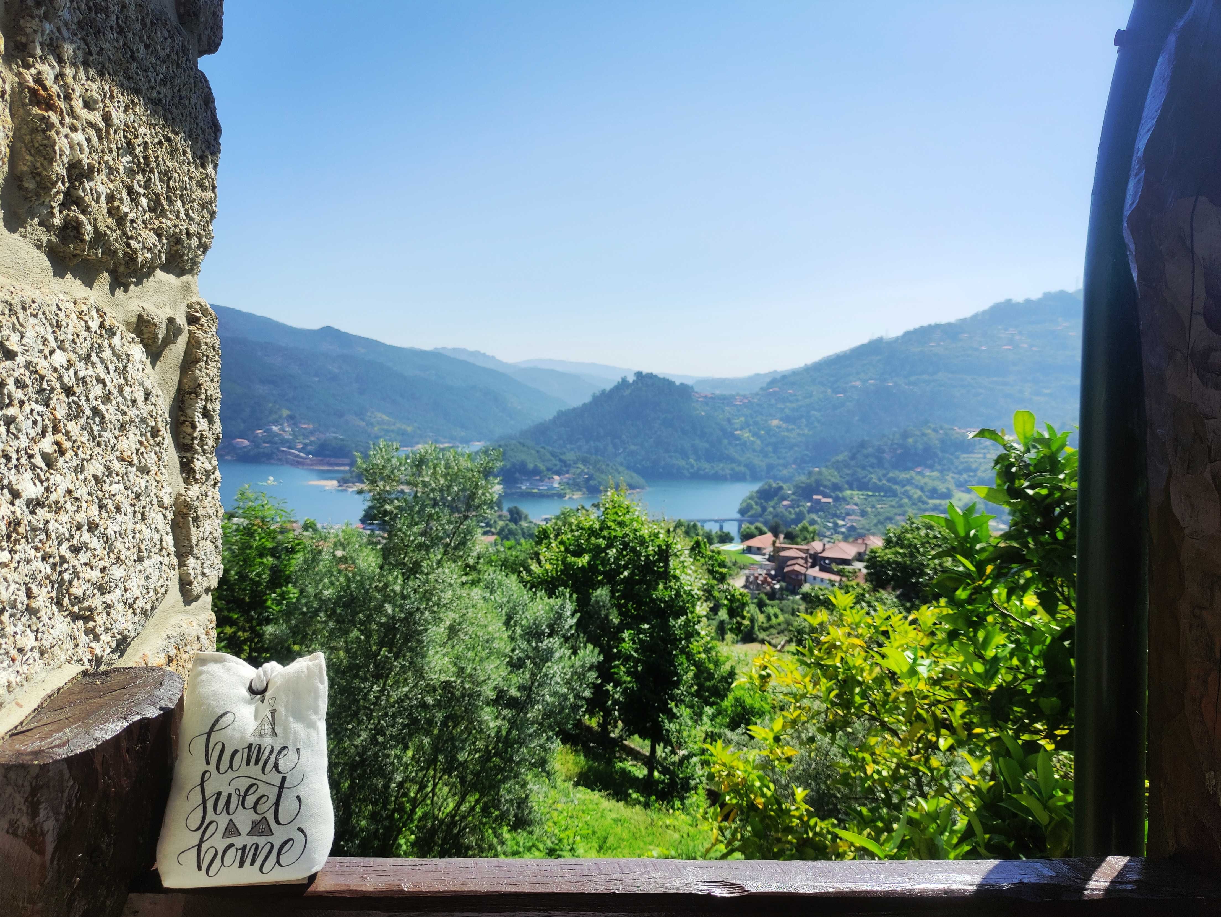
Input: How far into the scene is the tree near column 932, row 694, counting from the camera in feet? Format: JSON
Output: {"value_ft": 15.2}
